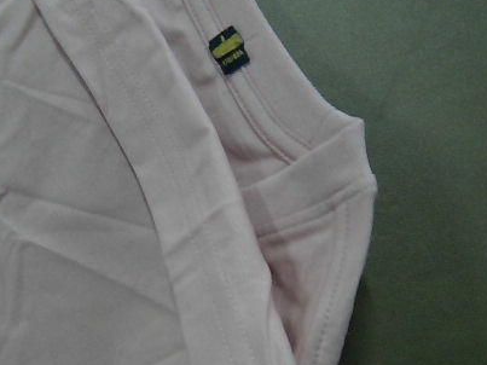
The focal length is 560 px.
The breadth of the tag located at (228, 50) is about 0.5 in.
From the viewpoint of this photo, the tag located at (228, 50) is 8.5 in away.
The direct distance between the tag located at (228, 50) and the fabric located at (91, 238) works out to 3.6 in.
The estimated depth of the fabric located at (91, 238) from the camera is 8.9 in.
